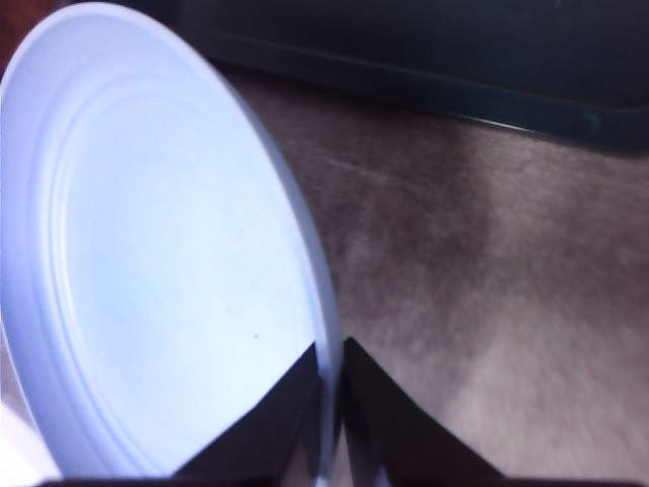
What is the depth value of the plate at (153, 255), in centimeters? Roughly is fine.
About 17 centimeters.

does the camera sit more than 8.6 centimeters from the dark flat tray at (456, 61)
yep

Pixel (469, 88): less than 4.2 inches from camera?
nope

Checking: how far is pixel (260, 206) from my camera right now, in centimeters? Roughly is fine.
Close to 13 centimeters.

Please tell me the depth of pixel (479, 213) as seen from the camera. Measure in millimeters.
Roughly 144 millimeters from the viewpoint.

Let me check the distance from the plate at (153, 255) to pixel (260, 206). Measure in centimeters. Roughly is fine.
My estimate is 7 centimeters.

